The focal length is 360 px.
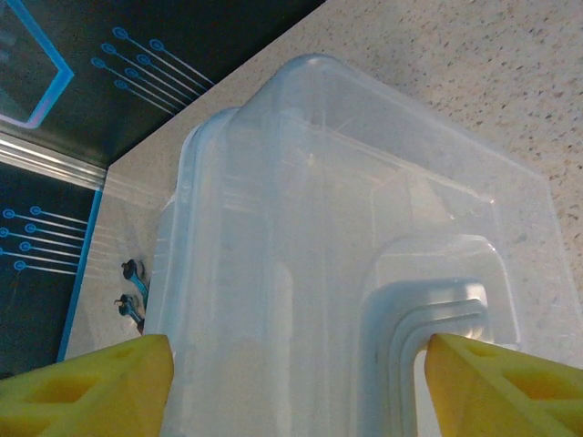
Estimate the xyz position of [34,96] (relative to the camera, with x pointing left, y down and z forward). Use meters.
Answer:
(0.408, -0.198, 0.557)

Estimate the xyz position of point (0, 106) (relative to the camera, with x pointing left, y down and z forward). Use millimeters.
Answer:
(480, -191, 580)

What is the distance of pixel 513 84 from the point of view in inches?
8.37

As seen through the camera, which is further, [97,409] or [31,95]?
[31,95]

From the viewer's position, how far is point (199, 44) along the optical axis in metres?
0.444

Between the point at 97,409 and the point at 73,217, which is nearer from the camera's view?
the point at 97,409

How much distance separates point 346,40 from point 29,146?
66.1 centimetres

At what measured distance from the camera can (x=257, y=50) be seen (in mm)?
449

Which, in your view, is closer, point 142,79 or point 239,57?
point 239,57

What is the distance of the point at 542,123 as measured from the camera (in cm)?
19.6

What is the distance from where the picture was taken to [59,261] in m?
0.710

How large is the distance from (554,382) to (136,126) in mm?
664

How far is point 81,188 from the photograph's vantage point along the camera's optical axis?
767 mm

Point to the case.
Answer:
[301, 228]

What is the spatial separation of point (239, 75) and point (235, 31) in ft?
0.169

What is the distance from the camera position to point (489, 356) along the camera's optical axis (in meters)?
0.076

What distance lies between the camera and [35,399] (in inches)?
2.59

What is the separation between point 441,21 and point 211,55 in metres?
0.299
